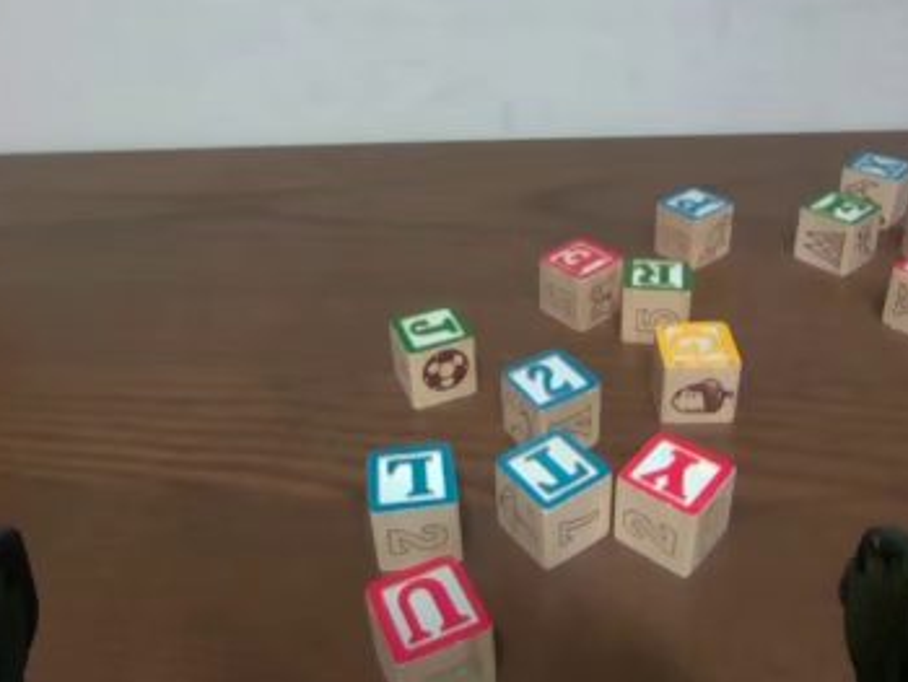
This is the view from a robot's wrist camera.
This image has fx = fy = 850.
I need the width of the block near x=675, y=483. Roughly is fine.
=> 4 cm
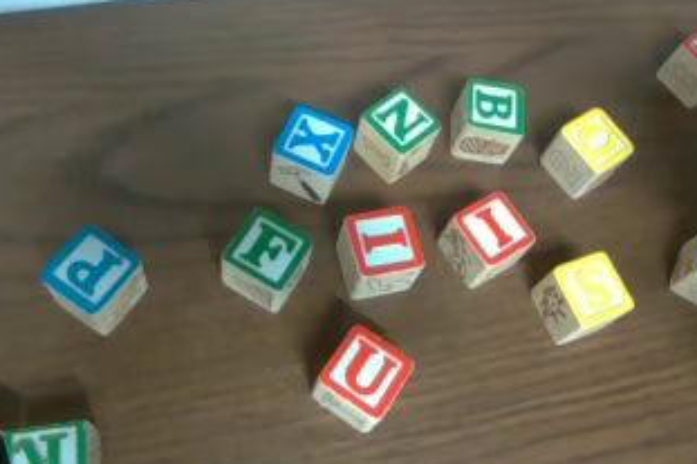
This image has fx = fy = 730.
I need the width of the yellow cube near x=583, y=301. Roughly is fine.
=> 4 cm
